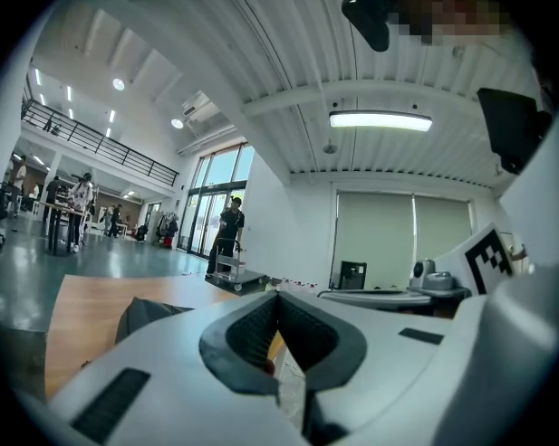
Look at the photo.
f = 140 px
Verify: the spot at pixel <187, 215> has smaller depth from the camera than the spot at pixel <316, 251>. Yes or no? no
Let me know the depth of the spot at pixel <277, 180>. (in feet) Roughly 11.4 feet from the viewpoint.
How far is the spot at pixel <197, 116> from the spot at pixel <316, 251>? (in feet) Somewhere around 20.2 feet.
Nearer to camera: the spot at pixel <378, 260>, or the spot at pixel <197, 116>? It's the spot at pixel <378, 260>.
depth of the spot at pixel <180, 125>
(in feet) 13.3 feet or so.
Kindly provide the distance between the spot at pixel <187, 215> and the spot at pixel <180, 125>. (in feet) Roughly 12.5 feet.
